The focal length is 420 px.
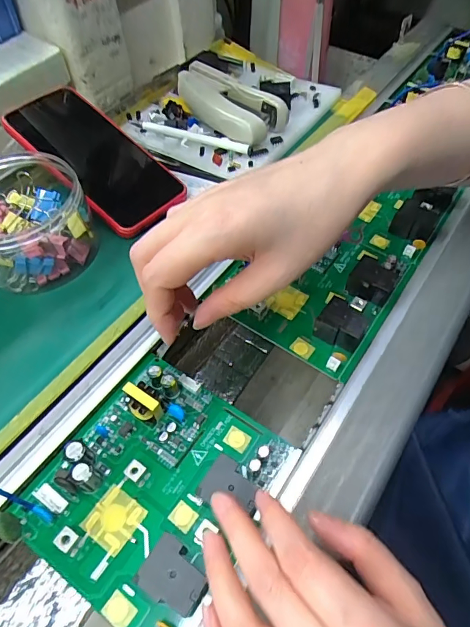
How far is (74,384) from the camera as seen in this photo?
0.904 feet

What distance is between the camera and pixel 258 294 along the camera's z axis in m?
0.219

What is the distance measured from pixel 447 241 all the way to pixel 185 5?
475mm

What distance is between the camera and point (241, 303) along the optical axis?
8.75 inches

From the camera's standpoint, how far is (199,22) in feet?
1.942

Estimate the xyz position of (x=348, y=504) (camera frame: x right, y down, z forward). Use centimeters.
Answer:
(6.3, 10.6, 23.4)

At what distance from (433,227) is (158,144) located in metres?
0.268

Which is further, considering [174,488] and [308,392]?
[308,392]

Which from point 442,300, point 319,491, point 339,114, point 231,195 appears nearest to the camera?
point 231,195

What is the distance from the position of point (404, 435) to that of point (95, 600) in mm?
196

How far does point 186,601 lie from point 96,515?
0.072 m

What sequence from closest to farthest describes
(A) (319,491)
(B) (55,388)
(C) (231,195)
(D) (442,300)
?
(C) (231,195), (A) (319,491), (B) (55,388), (D) (442,300)

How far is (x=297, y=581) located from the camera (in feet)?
0.557

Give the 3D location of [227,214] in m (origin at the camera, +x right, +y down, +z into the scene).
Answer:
(-0.003, -0.045, 0.192)

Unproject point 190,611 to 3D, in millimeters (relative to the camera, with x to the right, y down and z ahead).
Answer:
(-21, 141, 201)

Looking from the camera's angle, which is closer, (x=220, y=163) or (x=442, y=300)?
(x=442, y=300)

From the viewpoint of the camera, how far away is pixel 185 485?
0.252 metres

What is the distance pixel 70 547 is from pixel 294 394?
0.752 feet

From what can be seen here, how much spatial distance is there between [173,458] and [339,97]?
0.408 meters

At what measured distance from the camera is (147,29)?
537mm

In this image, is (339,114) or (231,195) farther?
(339,114)

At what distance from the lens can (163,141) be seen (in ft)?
1.363

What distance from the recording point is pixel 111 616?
215 millimetres
